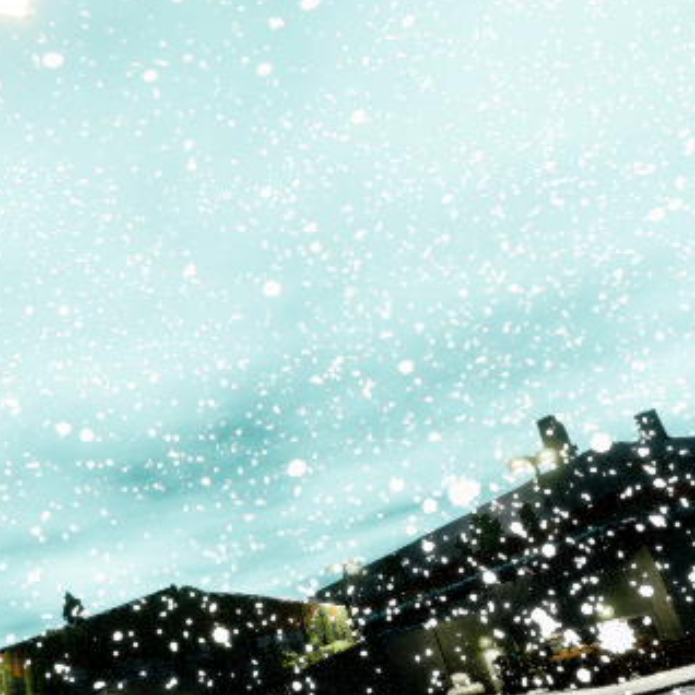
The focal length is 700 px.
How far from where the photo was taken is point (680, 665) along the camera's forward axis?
3273 cm

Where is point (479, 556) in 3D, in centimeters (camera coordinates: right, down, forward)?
(804, 1367, 4514)

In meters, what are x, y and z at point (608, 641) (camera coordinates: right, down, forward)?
(1.24, 1.46, 3.50)

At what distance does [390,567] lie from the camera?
52.8m

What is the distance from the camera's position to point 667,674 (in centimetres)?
2905

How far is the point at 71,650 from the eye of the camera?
117 ft

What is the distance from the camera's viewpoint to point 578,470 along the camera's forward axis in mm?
39295

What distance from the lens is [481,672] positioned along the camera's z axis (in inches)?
1764

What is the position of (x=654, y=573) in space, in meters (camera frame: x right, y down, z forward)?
(14.35, 11.24, 35.35)

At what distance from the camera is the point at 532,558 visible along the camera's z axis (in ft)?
131

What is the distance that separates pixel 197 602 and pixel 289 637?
255 inches

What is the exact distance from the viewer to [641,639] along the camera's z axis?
31.2 metres

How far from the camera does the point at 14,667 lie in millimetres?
33840
